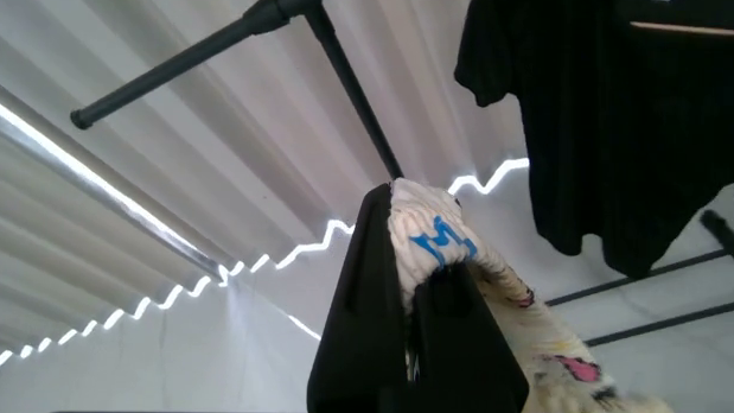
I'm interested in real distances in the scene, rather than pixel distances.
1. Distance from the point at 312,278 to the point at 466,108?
approx. 0.90 meters
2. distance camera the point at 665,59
approx. 0.50 meters
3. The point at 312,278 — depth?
approx. 1.60 meters
